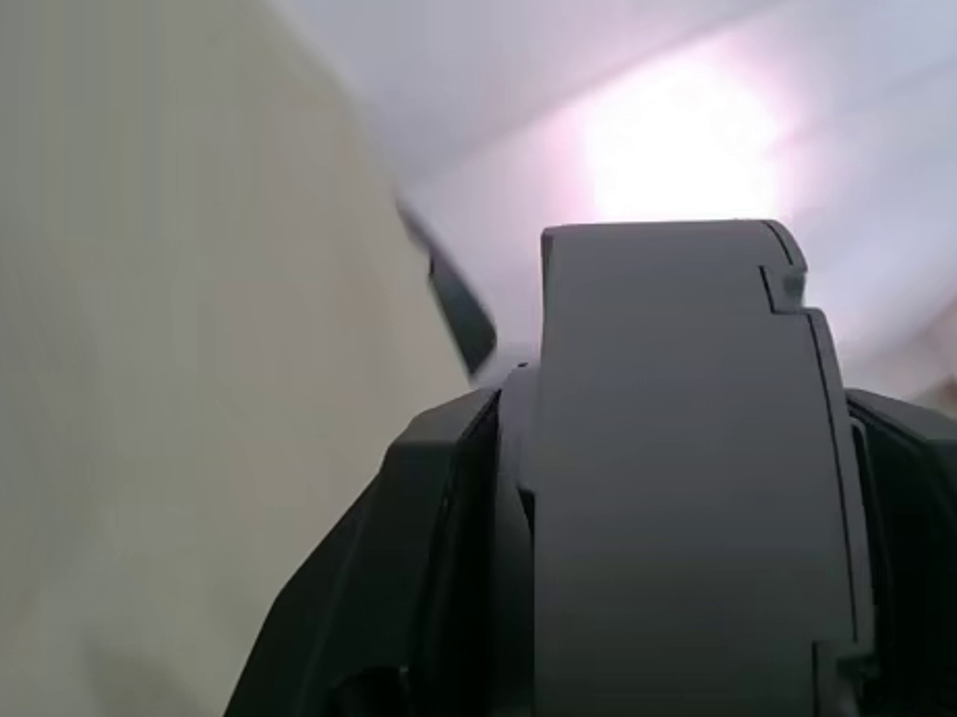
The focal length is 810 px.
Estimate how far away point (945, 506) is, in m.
0.069
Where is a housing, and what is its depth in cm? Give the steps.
Pixel: (678, 529)
Opposite edges: (531, 528), (864, 528)
Apparent span = 864 − 531 = 333 px
Physical span ≈ 2.9 cm
Depth = focal length × physical span / apparent span = 810 × 2.9 / 333 = 7.1 cm
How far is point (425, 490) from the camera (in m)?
0.072
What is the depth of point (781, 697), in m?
0.065
